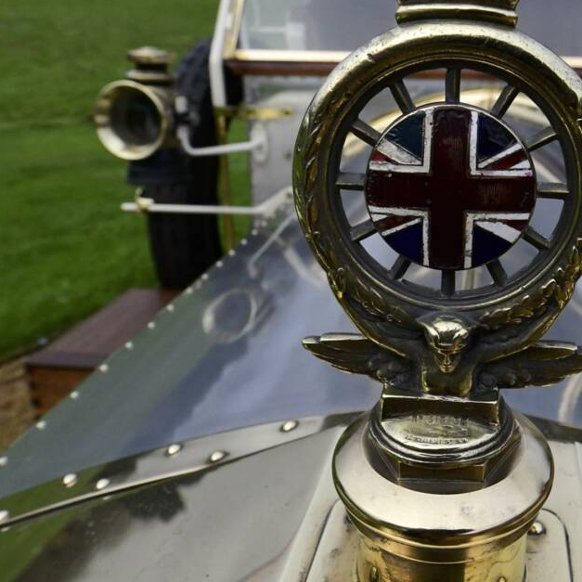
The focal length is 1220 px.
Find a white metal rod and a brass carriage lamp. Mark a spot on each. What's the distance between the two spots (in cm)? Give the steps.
White metal rod: pixel (208, 209), depth ≈ 252.4 cm
Brass carriage lamp: pixel (137, 106), depth ≈ 246.8 cm
Difference across the image ≈ 24.6 cm
Depth difference = 252.4 − 246.8 = 5.6 cm
Distance = √(difference across the image² + depth difference²) = √(24.6² + 5.6²) = 25.2 cm
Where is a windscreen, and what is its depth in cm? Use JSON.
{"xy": [546, 12], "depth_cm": 242.3}
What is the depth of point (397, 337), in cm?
134.3
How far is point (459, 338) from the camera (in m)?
1.31
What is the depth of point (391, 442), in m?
1.33
